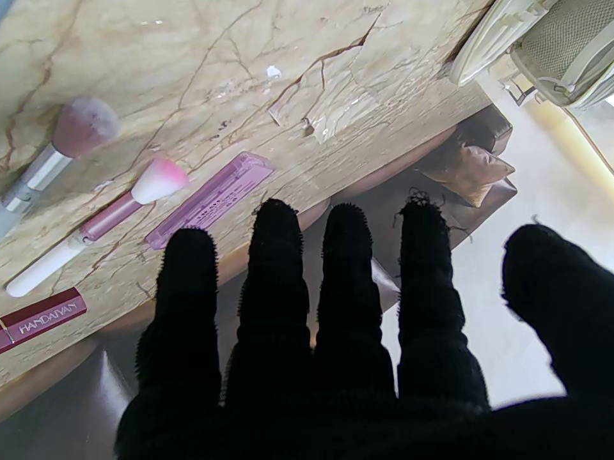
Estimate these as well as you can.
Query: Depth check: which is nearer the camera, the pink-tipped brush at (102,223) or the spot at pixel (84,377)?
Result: The pink-tipped brush at (102,223)
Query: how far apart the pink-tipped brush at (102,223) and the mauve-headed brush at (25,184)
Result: About 0.066 metres
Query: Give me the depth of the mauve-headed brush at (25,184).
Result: About 0.161 metres
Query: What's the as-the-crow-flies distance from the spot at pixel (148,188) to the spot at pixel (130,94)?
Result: About 0.071 metres
